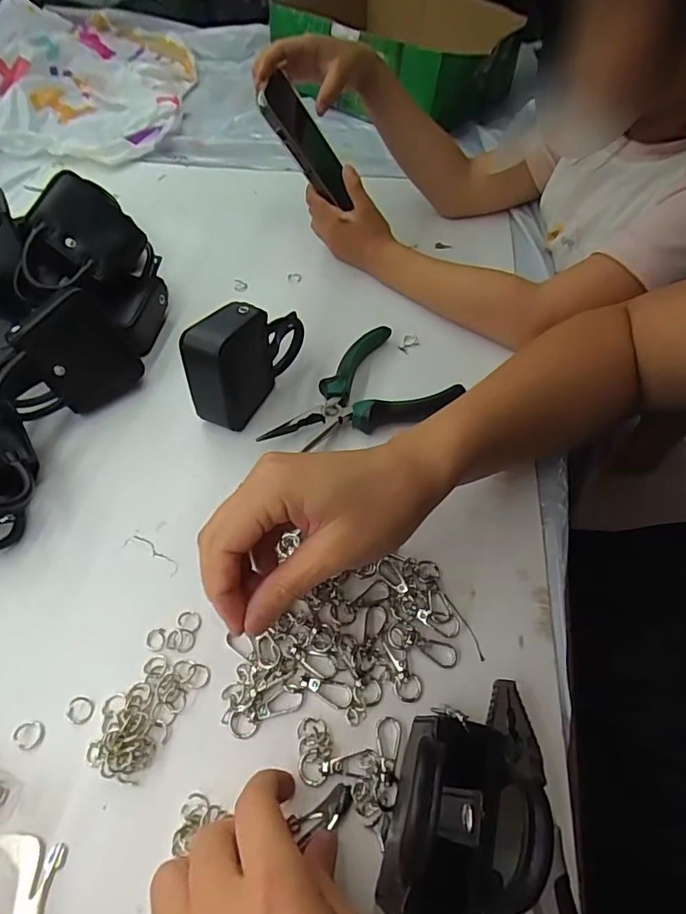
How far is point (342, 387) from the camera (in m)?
0.368
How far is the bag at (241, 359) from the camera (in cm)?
37.5
